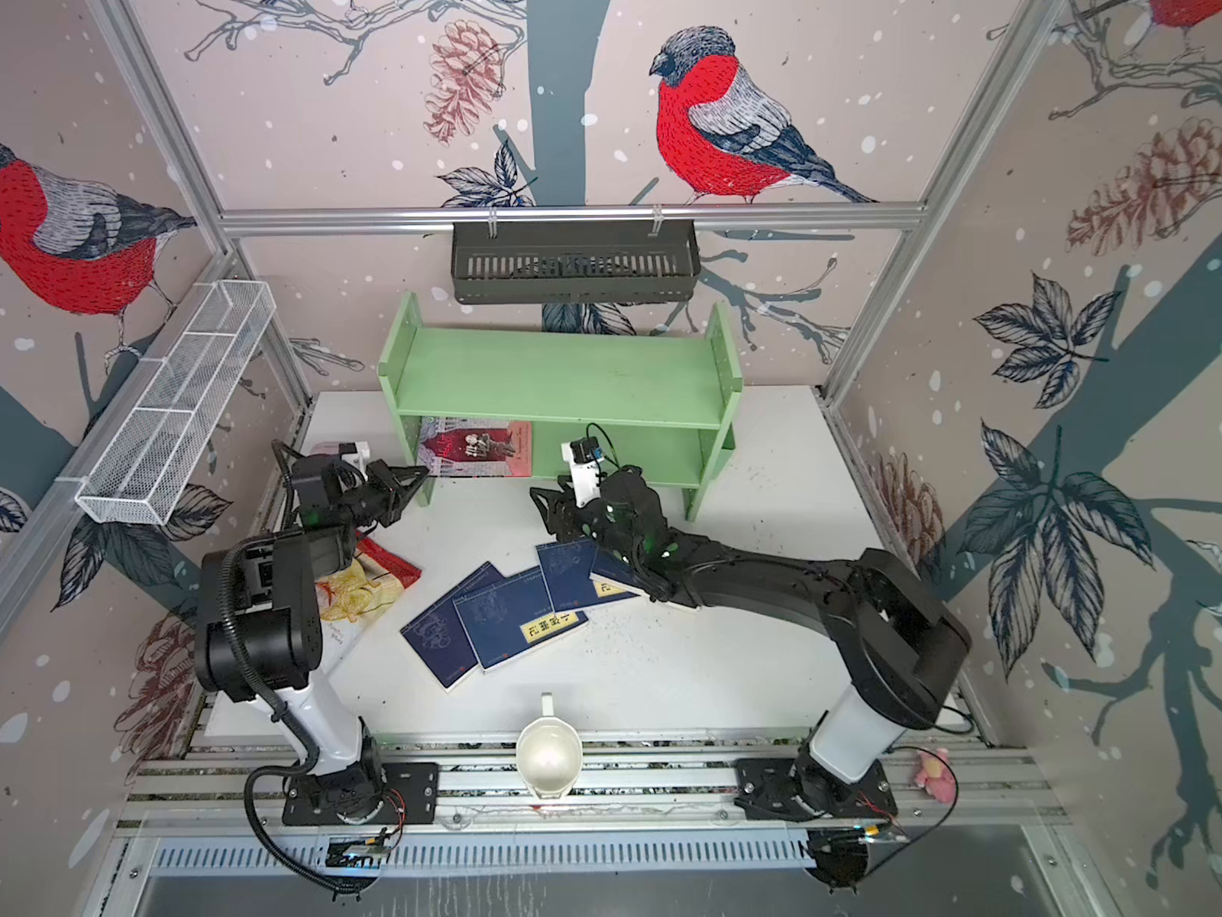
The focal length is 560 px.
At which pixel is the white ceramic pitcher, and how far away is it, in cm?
(550, 746), 76.6 cm
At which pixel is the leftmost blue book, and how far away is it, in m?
(438, 636), 0.876 m
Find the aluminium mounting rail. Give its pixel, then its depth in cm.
(935, 789), 72.9 cm
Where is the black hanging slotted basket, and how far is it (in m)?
(493, 260), 0.953 m
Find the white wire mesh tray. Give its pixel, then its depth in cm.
(156, 442), 74.4 cm
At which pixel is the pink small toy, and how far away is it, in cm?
(932, 774), 73.9 cm
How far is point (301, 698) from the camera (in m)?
0.528
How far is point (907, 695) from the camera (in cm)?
45.0
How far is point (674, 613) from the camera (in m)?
0.910
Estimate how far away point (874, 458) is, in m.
1.115
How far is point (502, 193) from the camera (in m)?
0.944
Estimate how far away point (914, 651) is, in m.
0.471
